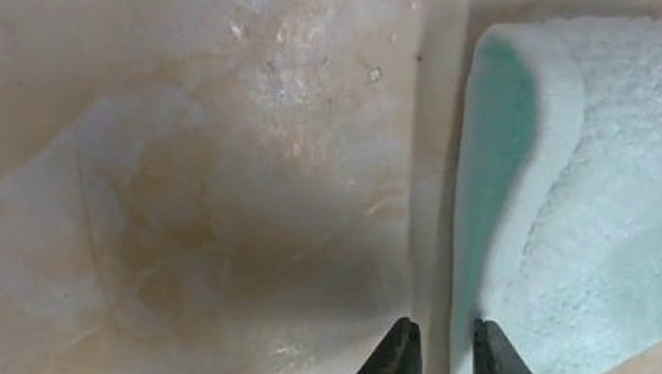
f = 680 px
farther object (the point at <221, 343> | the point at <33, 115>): the point at <221, 343>
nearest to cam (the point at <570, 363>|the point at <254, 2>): the point at <254, 2>
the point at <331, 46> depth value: 119 mm
